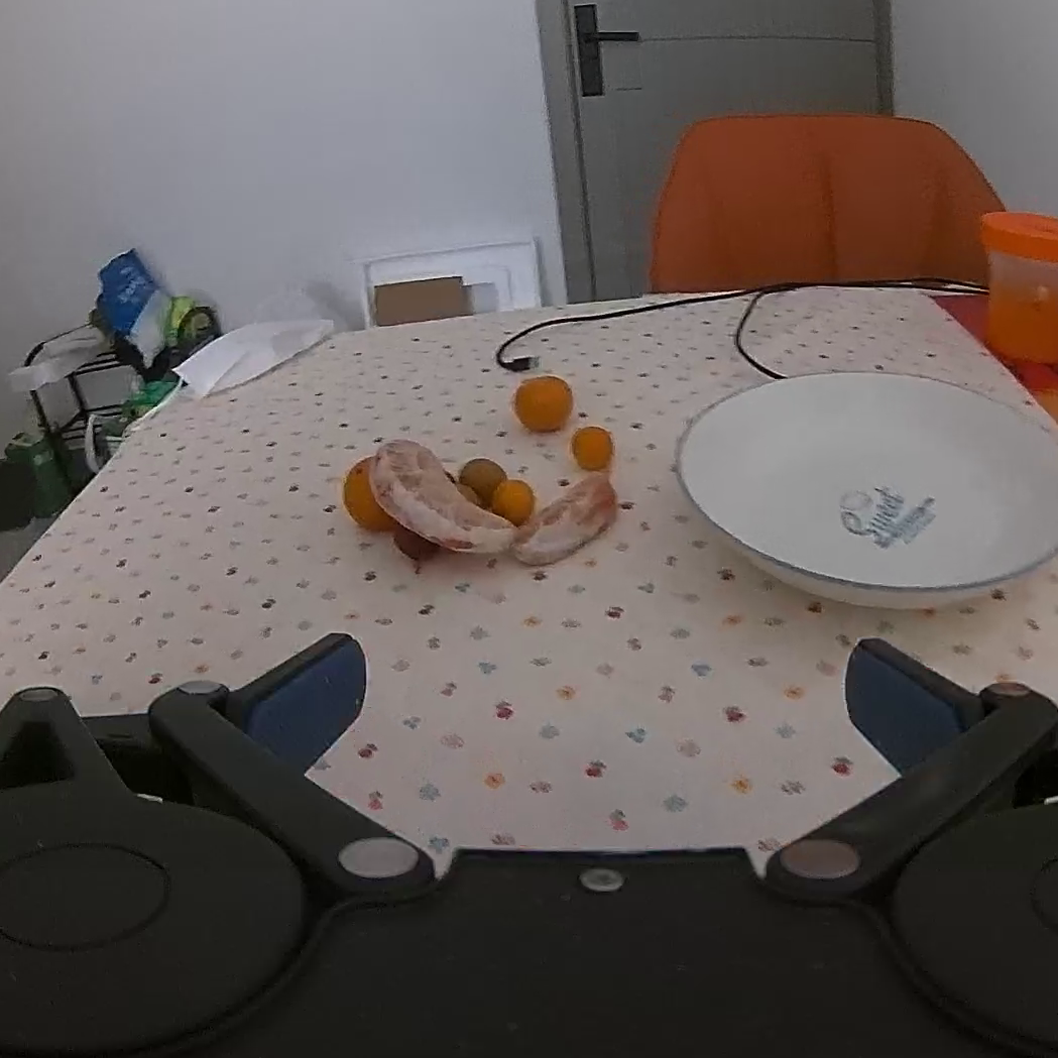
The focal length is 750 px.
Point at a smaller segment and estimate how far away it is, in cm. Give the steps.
Pixel: (572, 531)
Endpoints: (520, 561), (613, 487)
Size in the image = √((613 − 520)² + (561 − 487)²) = 119 px
Real size ≈ 6.2 cm
Depth = focal length × real size ÷ size in the image = 750 × 6.2 ÷ 119 = 39.1 cm
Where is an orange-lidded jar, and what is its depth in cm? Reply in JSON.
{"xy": [1036, 286], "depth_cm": 50.3}
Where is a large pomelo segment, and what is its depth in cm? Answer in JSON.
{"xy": [436, 508], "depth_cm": 35.1}
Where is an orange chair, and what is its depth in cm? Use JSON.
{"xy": [824, 206], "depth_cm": 89.1}
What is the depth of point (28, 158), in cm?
163.0
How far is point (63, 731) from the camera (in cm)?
6.5
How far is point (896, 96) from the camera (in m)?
1.659
